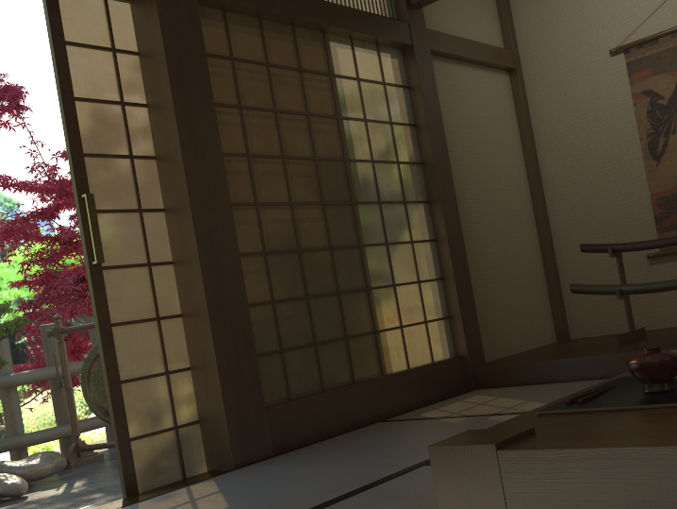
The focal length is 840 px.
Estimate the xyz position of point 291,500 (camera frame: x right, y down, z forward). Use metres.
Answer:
(-0.16, 0.84, 2.80)

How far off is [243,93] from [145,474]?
6.40 feet

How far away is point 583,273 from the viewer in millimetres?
6259

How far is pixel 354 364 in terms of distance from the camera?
180 inches

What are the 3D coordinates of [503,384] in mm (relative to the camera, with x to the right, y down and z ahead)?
(1012, 801, 5133)

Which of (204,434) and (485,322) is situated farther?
(485,322)

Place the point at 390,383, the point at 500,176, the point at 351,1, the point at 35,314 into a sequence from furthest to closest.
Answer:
1. the point at 35,314
2. the point at 500,176
3. the point at 351,1
4. the point at 390,383

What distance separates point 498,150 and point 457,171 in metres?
0.63

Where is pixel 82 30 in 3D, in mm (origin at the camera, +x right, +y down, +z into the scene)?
(-1144, -996, 3765)

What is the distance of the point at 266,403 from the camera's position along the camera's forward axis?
4.03m

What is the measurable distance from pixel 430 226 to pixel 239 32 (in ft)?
5.80

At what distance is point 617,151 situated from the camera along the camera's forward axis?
19.9 ft

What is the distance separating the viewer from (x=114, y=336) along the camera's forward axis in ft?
11.8

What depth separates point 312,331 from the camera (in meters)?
4.37

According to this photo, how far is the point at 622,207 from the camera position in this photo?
6.05m

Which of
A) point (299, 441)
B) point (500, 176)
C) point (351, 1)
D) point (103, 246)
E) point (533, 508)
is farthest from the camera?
point (500, 176)

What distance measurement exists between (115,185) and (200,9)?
1048mm

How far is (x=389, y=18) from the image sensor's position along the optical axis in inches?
214

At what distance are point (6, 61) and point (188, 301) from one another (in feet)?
24.0

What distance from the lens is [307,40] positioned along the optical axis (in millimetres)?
4770

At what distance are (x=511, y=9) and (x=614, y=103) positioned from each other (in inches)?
44.6
